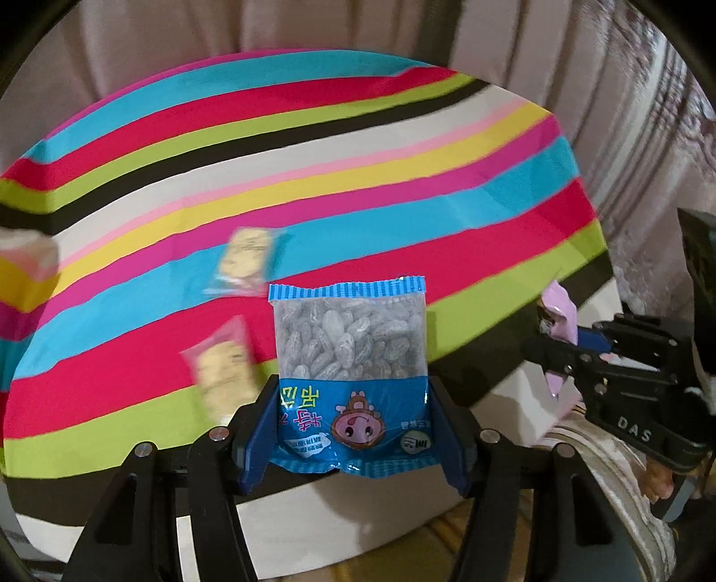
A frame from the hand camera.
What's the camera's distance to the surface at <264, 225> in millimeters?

255 mm from the camera.

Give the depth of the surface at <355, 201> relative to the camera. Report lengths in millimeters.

The camera is 290 mm from the surface at <355, 201>.

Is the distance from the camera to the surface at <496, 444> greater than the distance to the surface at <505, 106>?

Nope.

